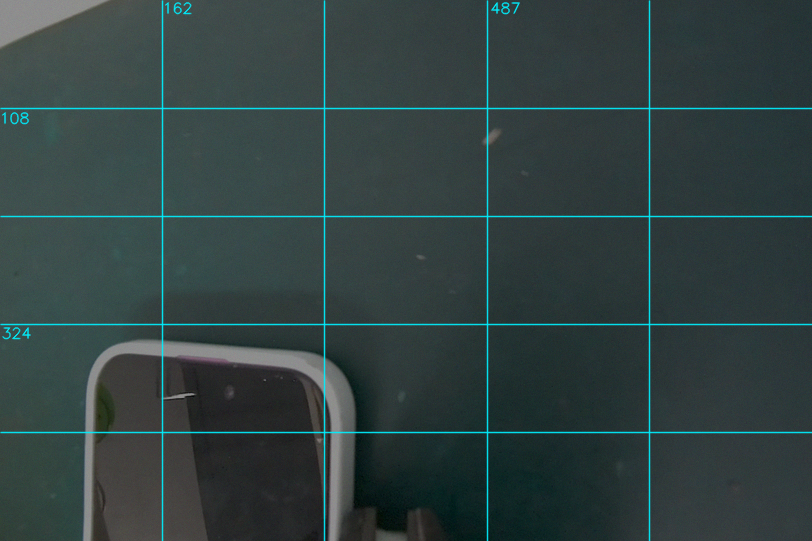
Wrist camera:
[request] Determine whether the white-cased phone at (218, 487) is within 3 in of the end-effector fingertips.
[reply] Yes.
